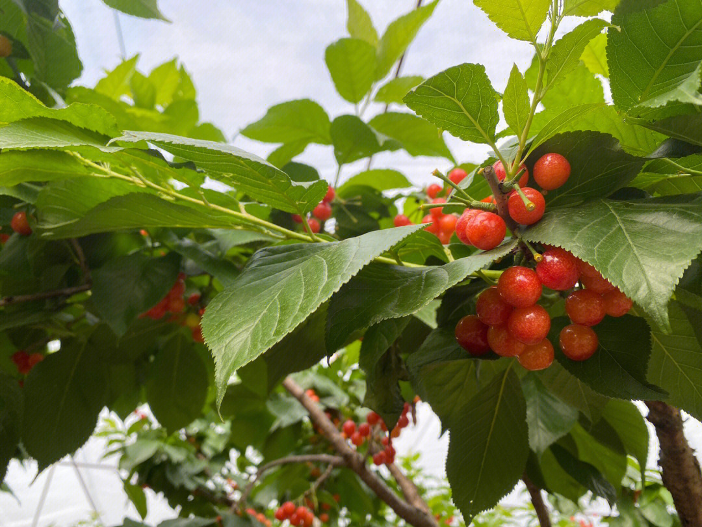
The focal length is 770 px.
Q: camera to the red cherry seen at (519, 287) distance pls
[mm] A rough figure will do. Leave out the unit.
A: 346
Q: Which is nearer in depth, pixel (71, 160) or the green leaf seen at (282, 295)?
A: green leaf seen at (282, 295)
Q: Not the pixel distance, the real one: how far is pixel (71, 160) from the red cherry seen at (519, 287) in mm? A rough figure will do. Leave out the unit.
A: 265
